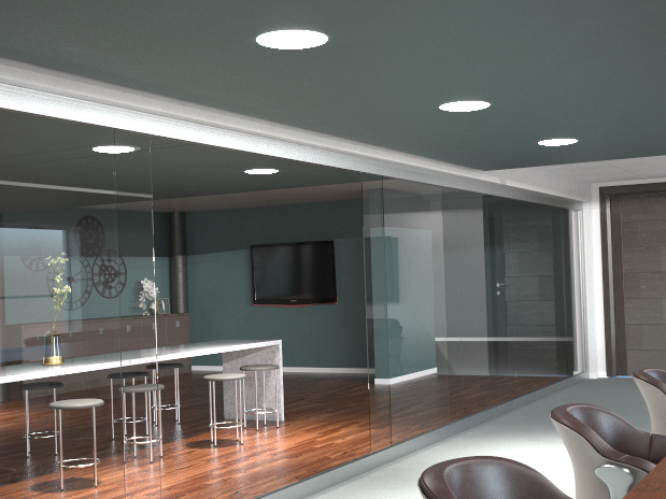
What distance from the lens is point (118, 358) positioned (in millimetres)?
4070

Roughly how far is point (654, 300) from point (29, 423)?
8.21m

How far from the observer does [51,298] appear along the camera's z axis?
376 cm

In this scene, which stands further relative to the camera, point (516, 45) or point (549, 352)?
point (549, 352)

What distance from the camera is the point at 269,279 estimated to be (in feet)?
41.7

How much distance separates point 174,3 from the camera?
112 inches

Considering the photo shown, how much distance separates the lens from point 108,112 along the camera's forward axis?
160 inches

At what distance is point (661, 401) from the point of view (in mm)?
3906

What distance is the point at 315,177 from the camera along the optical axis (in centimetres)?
776

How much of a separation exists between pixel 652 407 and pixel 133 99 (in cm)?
255

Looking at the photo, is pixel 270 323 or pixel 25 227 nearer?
pixel 25 227

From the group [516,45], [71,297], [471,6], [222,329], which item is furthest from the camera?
[222,329]

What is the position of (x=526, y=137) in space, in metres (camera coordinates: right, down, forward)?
(1.18, -0.69, 5.81)

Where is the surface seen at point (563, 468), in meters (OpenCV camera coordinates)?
(1.41, 1.34, 5.78)

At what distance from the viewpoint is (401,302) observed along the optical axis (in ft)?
21.3

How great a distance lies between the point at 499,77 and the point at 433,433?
3443 mm

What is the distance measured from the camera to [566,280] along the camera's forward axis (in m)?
9.99

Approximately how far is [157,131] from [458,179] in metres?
3.58

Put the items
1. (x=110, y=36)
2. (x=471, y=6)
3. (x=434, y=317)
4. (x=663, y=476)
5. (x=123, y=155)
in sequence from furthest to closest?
(x=434, y=317)
(x=123, y=155)
(x=110, y=36)
(x=471, y=6)
(x=663, y=476)

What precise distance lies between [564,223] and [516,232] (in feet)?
5.11

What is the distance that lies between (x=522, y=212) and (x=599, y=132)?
123 inches

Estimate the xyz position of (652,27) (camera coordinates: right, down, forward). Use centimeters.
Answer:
(110, -77, 326)

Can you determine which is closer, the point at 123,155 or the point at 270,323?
the point at 123,155
